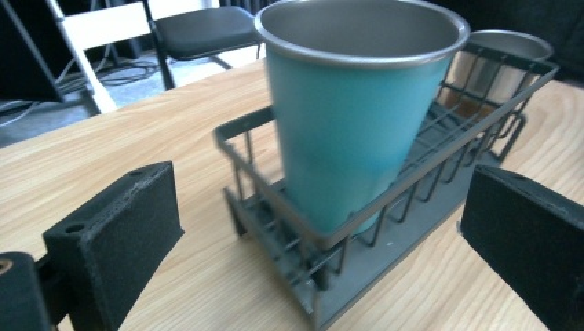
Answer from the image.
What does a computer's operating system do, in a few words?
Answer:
Manages its hardware and programs
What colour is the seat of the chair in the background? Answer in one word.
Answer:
Black
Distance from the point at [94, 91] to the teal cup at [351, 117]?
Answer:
72.2 in
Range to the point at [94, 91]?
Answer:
61.4 in
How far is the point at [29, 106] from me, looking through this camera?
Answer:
61.2 in
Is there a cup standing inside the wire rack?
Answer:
Yes, there is.
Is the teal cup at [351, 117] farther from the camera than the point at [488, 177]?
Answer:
yes
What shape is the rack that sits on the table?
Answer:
It is a long rectangle with open wire sides.
